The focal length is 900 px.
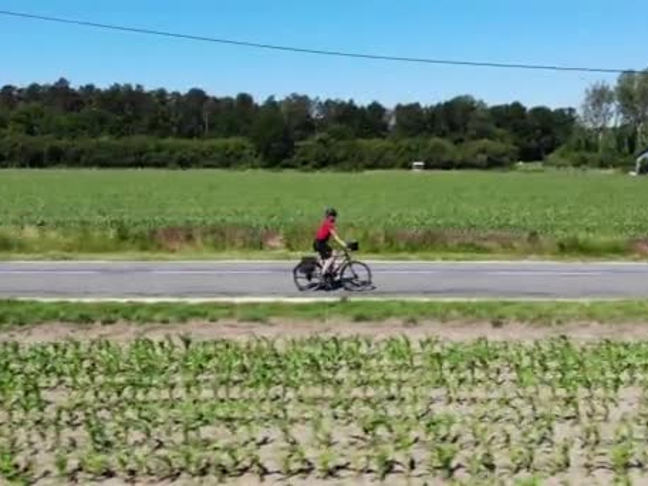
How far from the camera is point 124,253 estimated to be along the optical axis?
2398 centimetres

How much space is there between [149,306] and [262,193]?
159 feet

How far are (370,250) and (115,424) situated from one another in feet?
56.7

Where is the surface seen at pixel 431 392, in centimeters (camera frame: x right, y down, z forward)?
(104, 145, 868)

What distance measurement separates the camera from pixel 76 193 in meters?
61.9

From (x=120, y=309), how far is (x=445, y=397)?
699cm

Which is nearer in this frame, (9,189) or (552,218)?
(552,218)

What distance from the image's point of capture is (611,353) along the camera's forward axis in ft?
33.3

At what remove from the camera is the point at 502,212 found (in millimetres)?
42024

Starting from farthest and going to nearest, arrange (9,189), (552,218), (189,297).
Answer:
(9,189) → (552,218) → (189,297)

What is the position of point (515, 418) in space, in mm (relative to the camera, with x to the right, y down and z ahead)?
(1646, 1512, 7742)

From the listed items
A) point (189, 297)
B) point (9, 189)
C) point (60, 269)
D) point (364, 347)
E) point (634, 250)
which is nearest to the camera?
point (364, 347)

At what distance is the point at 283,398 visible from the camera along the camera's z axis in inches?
332

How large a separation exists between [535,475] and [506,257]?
17.7m

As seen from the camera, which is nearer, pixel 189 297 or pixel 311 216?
pixel 189 297

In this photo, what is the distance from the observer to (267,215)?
134ft

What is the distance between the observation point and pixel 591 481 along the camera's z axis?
6.32 meters

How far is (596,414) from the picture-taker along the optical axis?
309 inches

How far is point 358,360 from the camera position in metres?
9.99

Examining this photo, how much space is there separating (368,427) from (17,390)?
349 cm

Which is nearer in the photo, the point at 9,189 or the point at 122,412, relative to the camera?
the point at 122,412

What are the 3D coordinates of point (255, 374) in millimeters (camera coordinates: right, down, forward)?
(-700, 1335, 9144)

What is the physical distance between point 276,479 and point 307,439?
0.84 m
